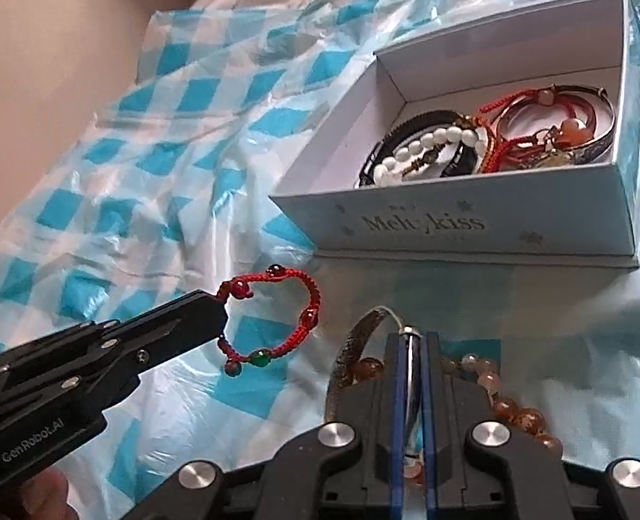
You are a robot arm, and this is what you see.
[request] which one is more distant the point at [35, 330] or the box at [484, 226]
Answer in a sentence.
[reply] Between the point at [35, 330] and the box at [484, 226], the object deeper in the scene is the point at [35, 330].
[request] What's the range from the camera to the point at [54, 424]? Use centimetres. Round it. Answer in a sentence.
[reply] Measured from the camera, the point at [54, 424] is 11 cm away.
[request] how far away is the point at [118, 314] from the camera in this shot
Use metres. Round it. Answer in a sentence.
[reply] From the viewpoint of this photo, the point at [118, 314] is 0.40 m away.
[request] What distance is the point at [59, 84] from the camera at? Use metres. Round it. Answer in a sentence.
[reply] Relative to the camera, the point at [59, 84] sits at a depth of 0.79 m.
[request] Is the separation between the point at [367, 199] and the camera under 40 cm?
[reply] yes
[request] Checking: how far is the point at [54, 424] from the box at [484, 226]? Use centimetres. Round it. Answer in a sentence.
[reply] The distance separating the point at [54, 424] and the box at [484, 226] is roughly 17 cm.
